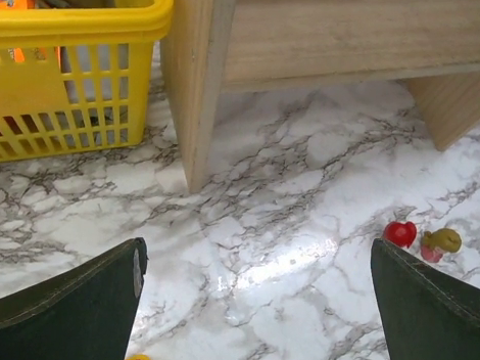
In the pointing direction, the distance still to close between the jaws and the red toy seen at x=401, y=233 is 20 cm.
